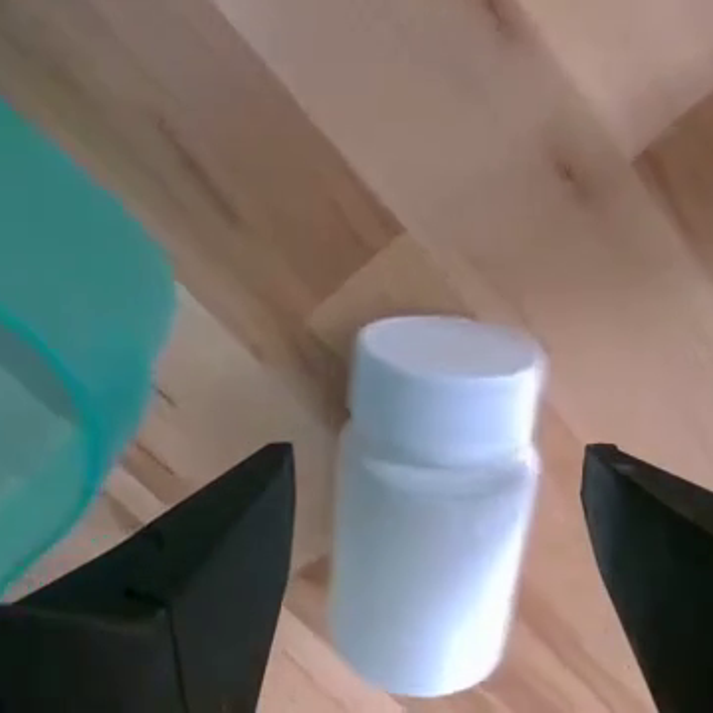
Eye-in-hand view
The gripper, to aim squarely at the white pill bottle, must move in the image down.
The left-right offset of the white pill bottle with respect to the end effector is 0.2 centimetres to the left.
